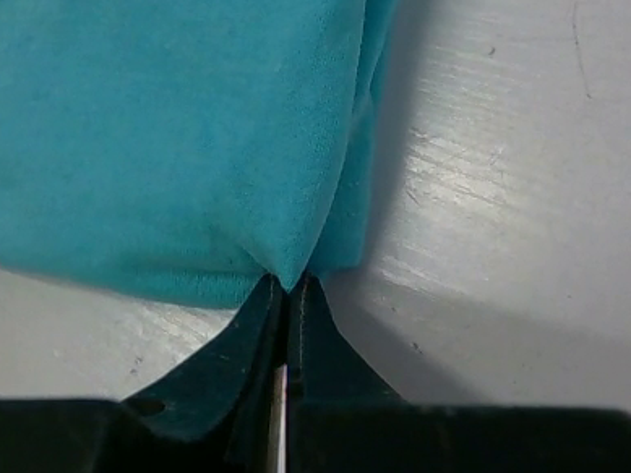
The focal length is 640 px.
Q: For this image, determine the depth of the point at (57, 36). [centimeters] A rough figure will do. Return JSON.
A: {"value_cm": 17}
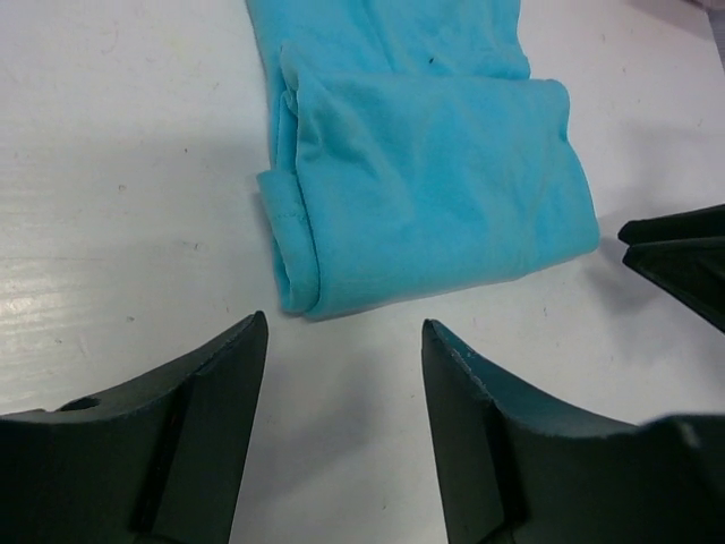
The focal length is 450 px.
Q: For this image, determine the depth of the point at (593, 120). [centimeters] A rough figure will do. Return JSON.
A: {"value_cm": 36}
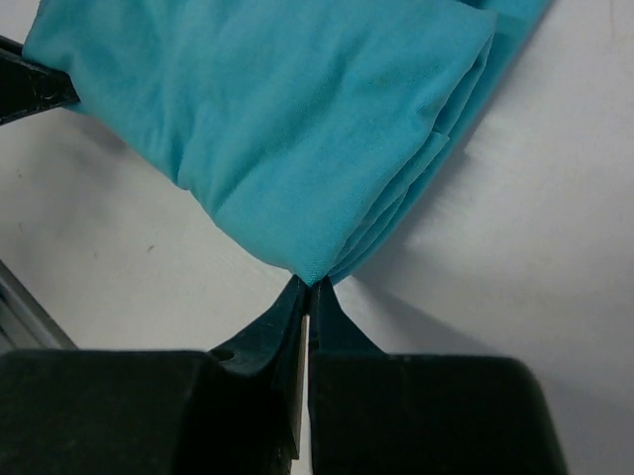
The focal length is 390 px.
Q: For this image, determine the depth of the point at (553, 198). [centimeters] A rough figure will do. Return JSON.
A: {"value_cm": 13}
